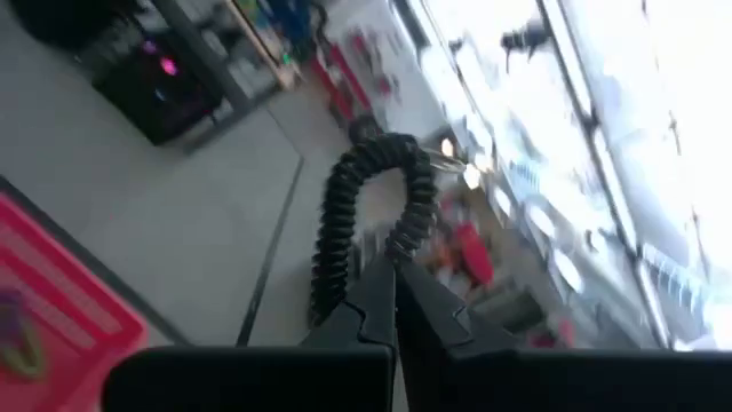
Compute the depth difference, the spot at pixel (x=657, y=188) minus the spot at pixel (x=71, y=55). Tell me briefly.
It's 172cm deeper.
